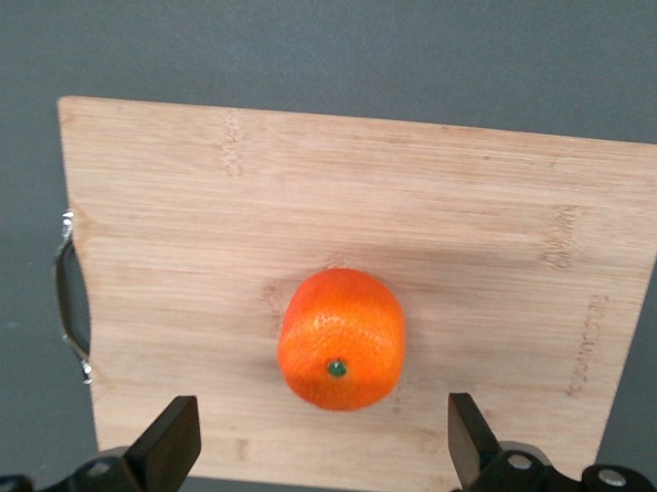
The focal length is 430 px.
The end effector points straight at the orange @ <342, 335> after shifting zero inches to the right and one inch up.
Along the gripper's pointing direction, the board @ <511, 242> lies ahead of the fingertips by three inches.
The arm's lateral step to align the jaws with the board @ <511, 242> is four inches to the right.
